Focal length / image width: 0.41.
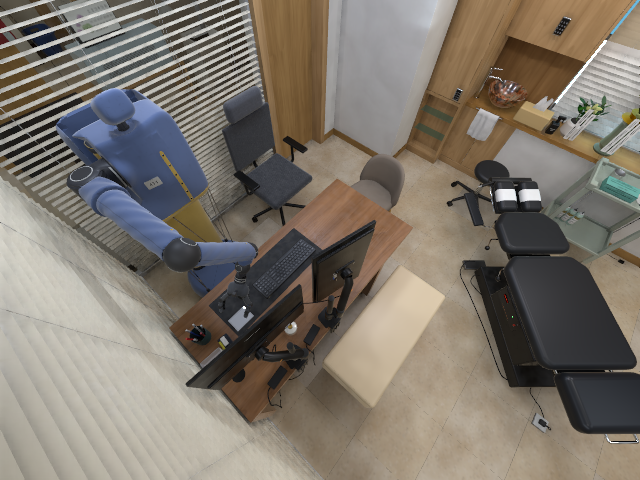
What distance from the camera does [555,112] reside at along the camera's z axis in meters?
2.503

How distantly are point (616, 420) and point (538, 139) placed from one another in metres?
2.153

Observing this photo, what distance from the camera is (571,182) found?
8.301 feet

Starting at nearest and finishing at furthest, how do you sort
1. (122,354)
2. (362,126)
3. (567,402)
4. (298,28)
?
(122,354) → (567,402) → (298,28) → (362,126)

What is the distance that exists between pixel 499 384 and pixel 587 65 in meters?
2.585

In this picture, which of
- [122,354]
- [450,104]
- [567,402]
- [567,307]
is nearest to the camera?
[122,354]

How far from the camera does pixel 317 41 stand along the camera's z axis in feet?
8.054

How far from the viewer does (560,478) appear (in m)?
1.818

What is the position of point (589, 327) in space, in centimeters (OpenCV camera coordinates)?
(170.7, 55.4, 175.1)

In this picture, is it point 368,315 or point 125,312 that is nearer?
point 125,312

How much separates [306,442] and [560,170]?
10.235 ft

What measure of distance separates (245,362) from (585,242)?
118.46 inches

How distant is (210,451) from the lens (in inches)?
30.94

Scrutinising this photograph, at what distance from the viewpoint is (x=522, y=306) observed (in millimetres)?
1828

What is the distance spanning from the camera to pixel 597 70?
2160 millimetres

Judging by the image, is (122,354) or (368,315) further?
(368,315)

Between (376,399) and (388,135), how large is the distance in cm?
246.6

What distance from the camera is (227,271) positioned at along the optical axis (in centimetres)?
230.8

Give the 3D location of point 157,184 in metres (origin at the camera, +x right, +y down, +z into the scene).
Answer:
(-0.748, -0.255, 1.272)

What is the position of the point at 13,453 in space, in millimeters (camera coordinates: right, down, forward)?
(-396, 276, 357)

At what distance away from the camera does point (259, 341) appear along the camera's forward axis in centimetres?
120.3

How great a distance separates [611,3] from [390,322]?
8.282ft

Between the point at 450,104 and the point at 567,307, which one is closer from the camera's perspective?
the point at 567,307
